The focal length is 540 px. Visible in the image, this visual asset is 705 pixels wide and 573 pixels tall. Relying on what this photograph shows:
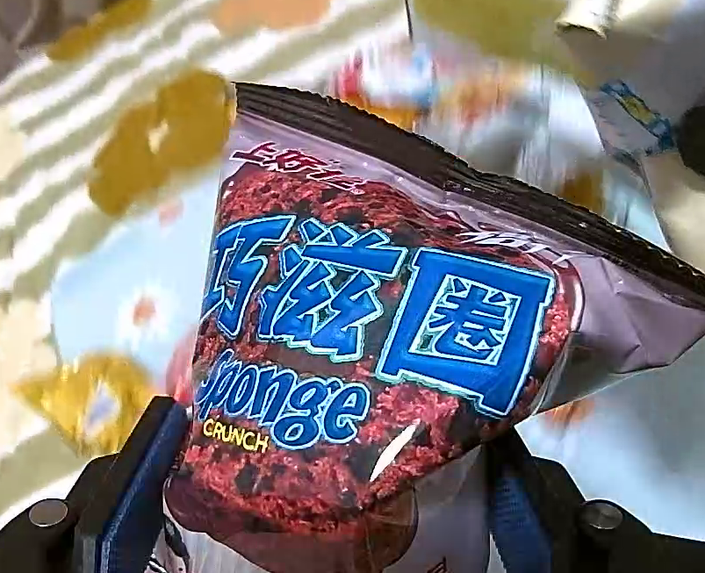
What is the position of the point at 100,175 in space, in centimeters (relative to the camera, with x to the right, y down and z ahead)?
(-38.0, -16.7, 74.3)

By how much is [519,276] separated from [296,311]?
38 millimetres

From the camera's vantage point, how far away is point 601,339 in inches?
3.27

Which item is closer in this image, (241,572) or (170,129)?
(241,572)

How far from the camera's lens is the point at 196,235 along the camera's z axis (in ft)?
1.305

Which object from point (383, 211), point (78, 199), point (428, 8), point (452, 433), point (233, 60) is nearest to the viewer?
point (452, 433)

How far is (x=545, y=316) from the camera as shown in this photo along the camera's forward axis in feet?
0.267

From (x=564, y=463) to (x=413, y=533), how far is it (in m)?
0.215

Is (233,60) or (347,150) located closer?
(347,150)

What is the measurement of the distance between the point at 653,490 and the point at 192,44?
978mm

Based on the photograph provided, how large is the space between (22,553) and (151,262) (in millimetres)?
354

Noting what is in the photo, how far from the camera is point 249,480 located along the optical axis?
0.080m

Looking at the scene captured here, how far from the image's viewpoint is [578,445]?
265 millimetres

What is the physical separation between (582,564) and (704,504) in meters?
0.230

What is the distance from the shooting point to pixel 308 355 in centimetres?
8.8

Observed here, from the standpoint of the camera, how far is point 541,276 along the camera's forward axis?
8.6cm

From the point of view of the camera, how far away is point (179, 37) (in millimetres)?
926

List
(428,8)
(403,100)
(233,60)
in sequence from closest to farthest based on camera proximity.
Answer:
(403,100)
(428,8)
(233,60)

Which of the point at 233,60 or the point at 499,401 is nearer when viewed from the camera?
the point at 499,401

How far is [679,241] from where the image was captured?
0.140m

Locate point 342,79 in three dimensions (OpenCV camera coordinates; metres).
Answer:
(-0.006, -0.143, 0.354)

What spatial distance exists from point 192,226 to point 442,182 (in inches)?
13.09

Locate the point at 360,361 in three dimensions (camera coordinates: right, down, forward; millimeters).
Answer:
(1, 12, 85)
